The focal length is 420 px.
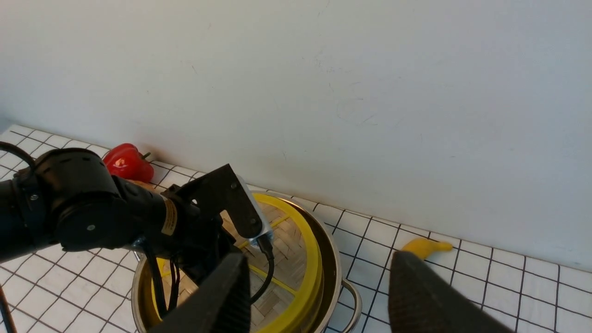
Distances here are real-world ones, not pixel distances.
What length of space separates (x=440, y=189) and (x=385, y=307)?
0.616ft

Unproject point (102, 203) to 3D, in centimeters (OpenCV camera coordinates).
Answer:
(-15.0, 2.2, 31.3)

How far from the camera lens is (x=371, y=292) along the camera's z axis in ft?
2.017

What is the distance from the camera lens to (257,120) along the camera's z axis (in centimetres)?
64.4

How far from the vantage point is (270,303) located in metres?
0.514

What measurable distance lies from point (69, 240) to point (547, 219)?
1.893 ft

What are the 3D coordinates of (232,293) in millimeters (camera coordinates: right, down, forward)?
(-17, 29, 101)

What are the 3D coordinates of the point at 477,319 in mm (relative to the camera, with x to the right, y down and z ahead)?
(33, 28, 80)

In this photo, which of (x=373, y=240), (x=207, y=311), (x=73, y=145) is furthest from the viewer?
(x=73, y=145)

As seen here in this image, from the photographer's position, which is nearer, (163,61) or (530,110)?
(530,110)

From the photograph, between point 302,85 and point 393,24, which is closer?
point 393,24

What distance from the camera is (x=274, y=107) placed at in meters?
0.613

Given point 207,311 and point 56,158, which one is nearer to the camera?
point 207,311

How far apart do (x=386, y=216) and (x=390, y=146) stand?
154 millimetres

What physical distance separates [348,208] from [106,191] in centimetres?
46.2

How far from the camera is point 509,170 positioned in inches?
21.60

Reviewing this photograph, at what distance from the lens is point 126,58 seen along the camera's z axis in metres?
0.644

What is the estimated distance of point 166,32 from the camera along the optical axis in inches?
22.80

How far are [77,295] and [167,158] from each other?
11.17 inches

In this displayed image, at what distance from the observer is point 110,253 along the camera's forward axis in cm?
67.8

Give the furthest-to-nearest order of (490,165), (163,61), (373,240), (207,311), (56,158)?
(373,240) > (163,61) > (490,165) > (56,158) > (207,311)

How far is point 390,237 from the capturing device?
0.677 metres

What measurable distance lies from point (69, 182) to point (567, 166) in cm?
53.3
